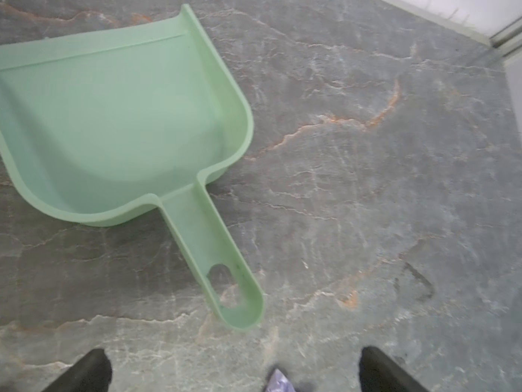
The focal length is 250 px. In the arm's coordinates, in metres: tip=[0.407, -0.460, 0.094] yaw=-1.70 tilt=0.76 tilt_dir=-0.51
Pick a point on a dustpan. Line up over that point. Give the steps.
Dustpan: pixel (118, 113)
Where the gripper would land: (187, 332)
Offset right in the image ≈ -0.053 m
Offset up in the image ≈ 0.133 m
Image right, in the arm's axes = (cos(yaw), sin(yaw)) = (cos(-1.70), sin(-1.70)) = (-0.129, -0.992)
Image up, in the arm's axes = (-sin(yaw), cos(yaw)) = (0.992, -0.129)
Move = offset right × image right + offset up × image up = -0.053 × (-0.129, -0.992) + 0.133 × (0.992, -0.129) = (0.139, 0.035) m
New position = tip + move = (0.407, -0.460) + (0.139, 0.035) = (0.546, -0.425) m
Length of the move = √(0.139² + 0.035²) = 0.143 m
Lined up before the move (within 0.02 m)? 0.143 ≥ 0.02, so no
